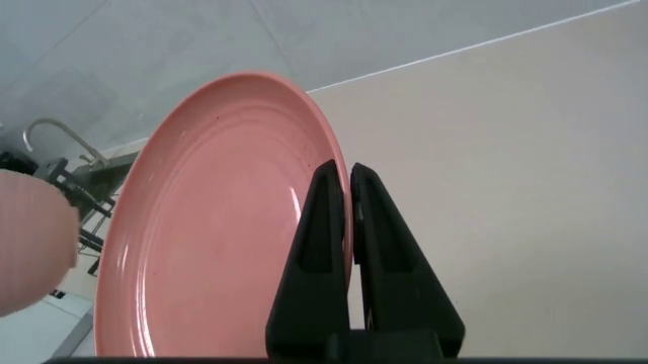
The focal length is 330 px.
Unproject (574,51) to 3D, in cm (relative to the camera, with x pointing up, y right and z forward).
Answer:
(18.2, 34.9, 44.8)

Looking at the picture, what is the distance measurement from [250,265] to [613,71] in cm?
48.7

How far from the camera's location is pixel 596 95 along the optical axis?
1.247 ft

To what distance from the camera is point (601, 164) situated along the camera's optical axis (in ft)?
1.05

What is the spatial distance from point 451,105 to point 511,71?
0.10 m

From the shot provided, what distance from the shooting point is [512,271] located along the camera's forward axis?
0.29 metres

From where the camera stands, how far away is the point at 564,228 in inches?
11.68

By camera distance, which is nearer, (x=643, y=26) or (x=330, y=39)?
(x=643, y=26)

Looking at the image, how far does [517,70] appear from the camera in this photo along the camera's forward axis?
0.48 metres

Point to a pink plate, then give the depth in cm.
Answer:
(203,223), 16.7 cm

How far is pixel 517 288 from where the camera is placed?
0.28 meters

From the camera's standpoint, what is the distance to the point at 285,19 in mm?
669

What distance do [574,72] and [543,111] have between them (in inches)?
3.12

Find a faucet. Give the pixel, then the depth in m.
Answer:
(67, 129), 1.198 m

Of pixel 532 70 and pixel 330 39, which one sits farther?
pixel 330 39

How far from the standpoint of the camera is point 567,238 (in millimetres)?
290

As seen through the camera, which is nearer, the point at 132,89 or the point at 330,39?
the point at 330,39

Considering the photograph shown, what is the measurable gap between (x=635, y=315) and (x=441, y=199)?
18.8 centimetres

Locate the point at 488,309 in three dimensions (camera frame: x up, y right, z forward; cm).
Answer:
(-10.9, 14.4, 28.2)
